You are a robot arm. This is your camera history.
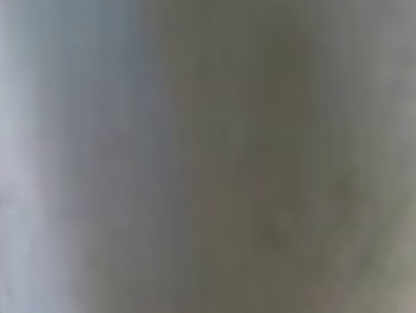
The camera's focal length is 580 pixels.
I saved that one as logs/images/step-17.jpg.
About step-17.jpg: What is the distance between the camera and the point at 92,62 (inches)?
2.0
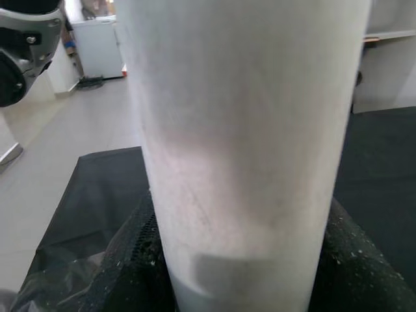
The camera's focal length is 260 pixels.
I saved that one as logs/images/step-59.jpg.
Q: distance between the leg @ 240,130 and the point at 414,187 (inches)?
12.2
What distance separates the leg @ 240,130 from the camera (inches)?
2.0
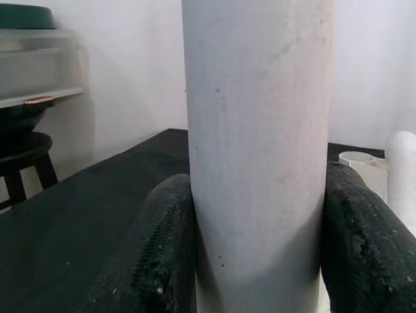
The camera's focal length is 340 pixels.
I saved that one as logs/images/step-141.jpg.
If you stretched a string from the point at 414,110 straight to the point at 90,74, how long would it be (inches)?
30.9
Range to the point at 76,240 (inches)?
14.6
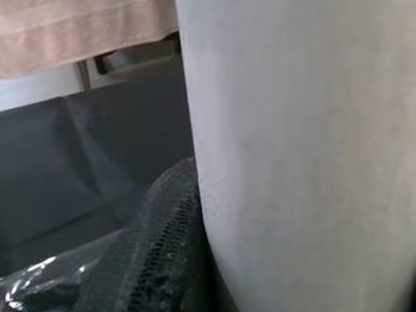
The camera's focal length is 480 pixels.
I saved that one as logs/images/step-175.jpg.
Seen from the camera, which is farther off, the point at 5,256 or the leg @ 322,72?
point at 5,256
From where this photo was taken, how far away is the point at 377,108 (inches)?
2.0
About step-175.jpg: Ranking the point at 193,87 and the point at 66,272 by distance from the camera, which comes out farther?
point at 66,272
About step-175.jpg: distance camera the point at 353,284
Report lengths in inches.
2.4
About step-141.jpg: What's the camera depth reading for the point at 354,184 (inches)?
3.1
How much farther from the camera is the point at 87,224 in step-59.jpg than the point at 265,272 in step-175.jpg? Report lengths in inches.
7.9
